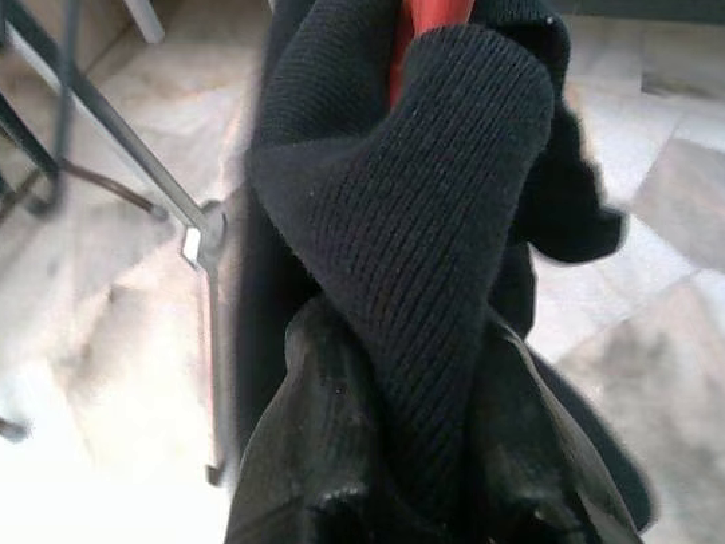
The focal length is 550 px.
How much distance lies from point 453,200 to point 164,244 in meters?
1.069

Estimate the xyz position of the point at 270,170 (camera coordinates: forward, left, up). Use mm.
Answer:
(86, 15, 16)

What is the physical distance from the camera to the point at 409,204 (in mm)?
62

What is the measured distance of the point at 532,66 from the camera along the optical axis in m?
0.069

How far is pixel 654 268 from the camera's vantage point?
0.886 m

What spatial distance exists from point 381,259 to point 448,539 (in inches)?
1.26

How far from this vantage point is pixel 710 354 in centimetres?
80.1

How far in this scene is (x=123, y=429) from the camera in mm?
853

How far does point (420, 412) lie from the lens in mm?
61

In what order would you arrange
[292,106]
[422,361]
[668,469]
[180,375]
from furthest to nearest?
[180,375] → [668,469] → [292,106] → [422,361]

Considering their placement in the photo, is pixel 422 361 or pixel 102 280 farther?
pixel 102 280

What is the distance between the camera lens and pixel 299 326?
0.244ft

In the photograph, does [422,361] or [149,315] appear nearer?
[422,361]

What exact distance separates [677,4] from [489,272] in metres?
1.008

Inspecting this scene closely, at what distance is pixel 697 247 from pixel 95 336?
1.035 metres

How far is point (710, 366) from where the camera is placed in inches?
31.16

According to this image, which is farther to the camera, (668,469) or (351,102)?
(668,469)

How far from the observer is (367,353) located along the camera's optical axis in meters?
0.065

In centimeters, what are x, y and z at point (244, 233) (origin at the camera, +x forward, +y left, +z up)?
(10.4, 2.3, 0.7)

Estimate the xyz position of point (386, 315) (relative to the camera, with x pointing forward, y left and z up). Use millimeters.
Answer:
(62, -3, -5)

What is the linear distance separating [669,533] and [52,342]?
0.997 metres

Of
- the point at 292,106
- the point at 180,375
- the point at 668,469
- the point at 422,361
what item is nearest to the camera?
the point at 422,361

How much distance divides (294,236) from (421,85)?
0.083ft
